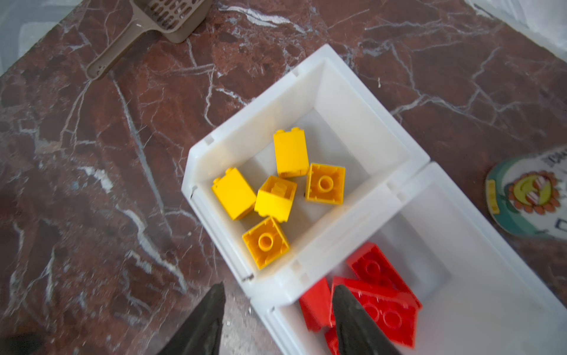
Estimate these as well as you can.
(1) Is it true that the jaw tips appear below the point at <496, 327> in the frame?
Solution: No
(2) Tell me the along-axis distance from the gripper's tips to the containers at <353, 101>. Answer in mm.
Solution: 114 millimeters
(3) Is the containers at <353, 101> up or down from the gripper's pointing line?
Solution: Up
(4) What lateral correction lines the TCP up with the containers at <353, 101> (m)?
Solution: Right by 0.062 meters
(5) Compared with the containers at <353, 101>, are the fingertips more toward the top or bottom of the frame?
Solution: Bottom
